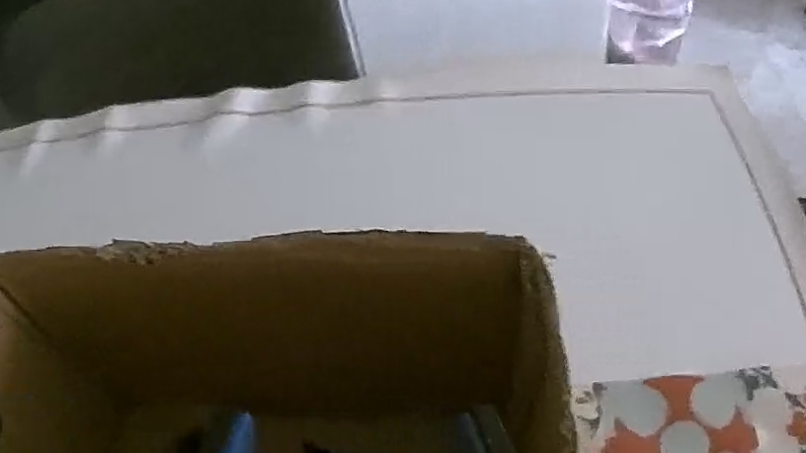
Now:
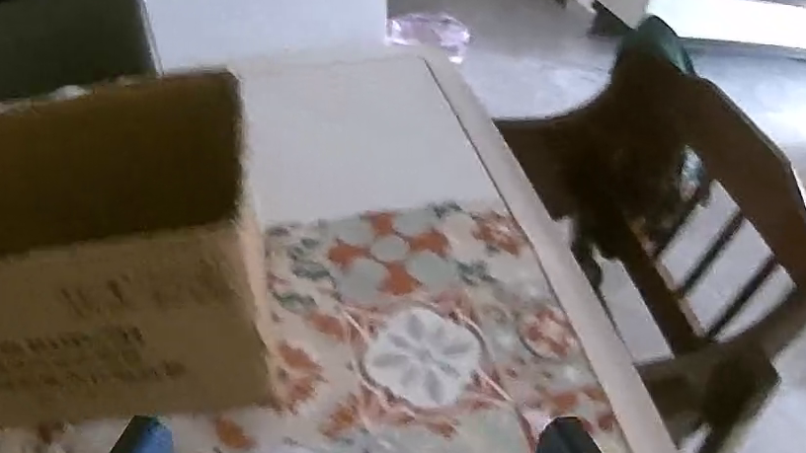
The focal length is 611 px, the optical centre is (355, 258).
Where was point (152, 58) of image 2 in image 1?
[349, 41]
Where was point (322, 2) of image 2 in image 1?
out of view
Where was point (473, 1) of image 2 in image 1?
out of view
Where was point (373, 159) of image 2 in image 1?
[666, 273]
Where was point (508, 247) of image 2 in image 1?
out of view
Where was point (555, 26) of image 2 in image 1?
out of view
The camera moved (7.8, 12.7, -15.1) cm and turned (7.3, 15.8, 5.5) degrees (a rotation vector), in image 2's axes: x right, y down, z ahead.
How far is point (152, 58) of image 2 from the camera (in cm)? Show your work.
Match in image 1: (349, 41)
Lens distortion: too large to triangulate
Depth ≈ 67.5 cm
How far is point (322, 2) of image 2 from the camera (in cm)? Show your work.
Match in image 1: out of view, so can't triangulate
Depth ≈ 138.0 cm
